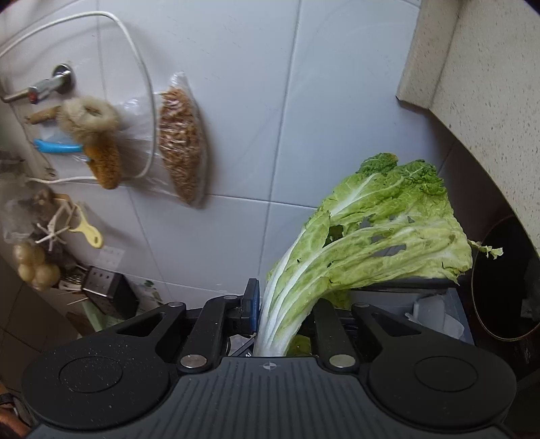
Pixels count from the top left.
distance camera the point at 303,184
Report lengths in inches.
14.0 in
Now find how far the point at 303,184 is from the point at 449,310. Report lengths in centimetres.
46.4 cm
